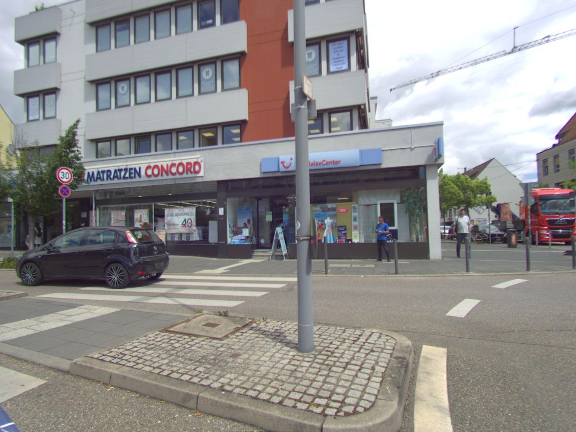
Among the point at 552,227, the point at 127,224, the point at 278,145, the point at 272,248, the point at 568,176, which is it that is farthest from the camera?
the point at 568,176

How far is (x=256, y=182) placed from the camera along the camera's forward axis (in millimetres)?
16559

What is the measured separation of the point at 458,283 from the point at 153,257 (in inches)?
275

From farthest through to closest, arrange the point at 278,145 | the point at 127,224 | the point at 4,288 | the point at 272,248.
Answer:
the point at 127,224
the point at 272,248
the point at 278,145
the point at 4,288

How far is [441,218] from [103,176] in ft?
51.0

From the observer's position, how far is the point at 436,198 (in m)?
13.9

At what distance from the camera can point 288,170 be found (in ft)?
49.2

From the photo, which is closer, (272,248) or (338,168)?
(338,168)

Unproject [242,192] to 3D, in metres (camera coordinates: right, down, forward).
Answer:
(-2.02, -0.99, 15.81)

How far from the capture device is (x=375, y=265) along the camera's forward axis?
482 inches

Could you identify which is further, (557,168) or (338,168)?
(557,168)

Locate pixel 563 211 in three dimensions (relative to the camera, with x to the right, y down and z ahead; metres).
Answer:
(18.10, -0.29, 25.08)

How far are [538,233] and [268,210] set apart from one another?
1906 centimetres

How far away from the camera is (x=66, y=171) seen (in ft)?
41.1

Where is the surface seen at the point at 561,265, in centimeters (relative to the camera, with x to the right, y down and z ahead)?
(862, 150, 1201)

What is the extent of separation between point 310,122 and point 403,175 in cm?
1215

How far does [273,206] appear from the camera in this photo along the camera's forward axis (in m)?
23.8

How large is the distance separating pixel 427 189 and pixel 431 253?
371 cm

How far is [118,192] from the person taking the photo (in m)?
18.7

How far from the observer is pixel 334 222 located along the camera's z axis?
50.4ft

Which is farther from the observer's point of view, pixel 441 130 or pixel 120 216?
pixel 120 216

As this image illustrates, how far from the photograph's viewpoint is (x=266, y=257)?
1558 centimetres

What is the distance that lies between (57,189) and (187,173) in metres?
5.33
